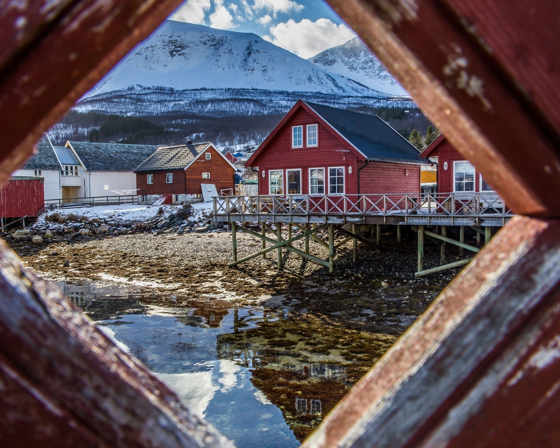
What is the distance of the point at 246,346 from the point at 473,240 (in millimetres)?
12059

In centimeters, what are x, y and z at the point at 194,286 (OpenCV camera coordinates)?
(-371, 270, 1822)

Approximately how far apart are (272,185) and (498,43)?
72.5 feet

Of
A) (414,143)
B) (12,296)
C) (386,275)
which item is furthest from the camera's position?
(414,143)

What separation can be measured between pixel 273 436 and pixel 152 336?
640 cm

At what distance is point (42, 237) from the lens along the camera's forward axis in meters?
30.9

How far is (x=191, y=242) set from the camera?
86.2ft

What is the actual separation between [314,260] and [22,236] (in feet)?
78.1

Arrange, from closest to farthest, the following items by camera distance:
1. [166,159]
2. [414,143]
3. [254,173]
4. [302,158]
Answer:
[302,158], [166,159], [414,143], [254,173]

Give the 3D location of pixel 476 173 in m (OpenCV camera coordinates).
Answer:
(8.65, -2.22, 18.48)

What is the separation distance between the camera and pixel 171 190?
1564 inches

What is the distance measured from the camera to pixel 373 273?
17.5 meters

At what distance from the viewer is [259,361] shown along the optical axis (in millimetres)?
10711

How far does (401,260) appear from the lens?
60.2 feet

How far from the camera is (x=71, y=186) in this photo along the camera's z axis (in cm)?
4625

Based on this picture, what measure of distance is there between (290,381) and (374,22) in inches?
387

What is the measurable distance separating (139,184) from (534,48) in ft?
147

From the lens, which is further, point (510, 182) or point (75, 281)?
point (75, 281)

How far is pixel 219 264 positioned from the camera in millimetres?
21484

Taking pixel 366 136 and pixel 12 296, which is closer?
pixel 12 296

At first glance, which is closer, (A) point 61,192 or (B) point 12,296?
(B) point 12,296

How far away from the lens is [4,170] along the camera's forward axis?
0.48m

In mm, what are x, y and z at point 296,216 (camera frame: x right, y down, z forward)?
(743, -327, 19047)
